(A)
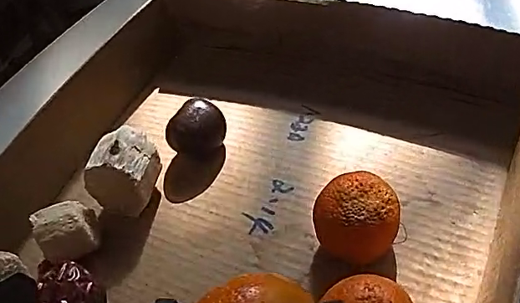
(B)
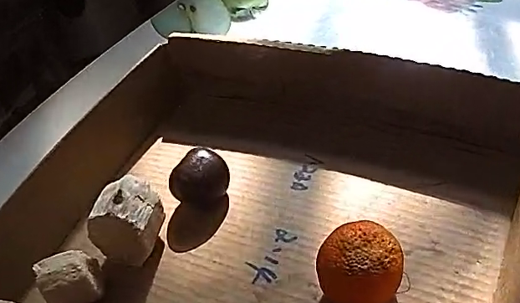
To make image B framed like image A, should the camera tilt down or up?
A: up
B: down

B

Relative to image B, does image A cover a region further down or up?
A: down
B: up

A

